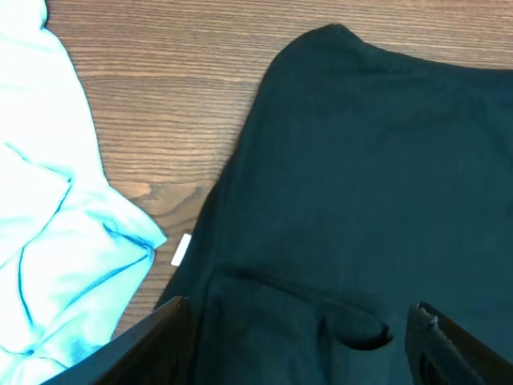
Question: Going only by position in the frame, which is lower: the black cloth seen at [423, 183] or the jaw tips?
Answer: The jaw tips.

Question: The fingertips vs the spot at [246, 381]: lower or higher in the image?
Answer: Higher.

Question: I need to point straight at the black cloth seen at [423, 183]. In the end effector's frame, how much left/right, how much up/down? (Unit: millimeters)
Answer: Right by 105 millimeters, then down by 52 millimeters.

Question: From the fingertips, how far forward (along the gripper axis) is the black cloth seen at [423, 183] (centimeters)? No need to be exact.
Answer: 20 centimeters.

